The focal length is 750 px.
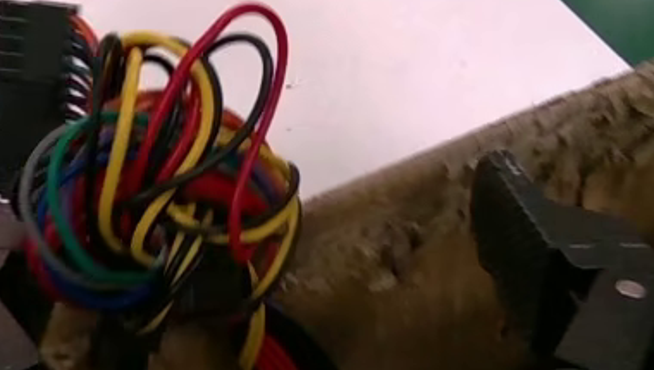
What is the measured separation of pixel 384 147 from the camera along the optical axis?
0.533 meters

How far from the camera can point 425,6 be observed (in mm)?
612

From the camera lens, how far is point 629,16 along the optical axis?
1.604m

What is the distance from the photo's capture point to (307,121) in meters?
0.555

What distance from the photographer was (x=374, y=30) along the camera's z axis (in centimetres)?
60.2

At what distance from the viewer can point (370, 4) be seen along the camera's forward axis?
0.621m
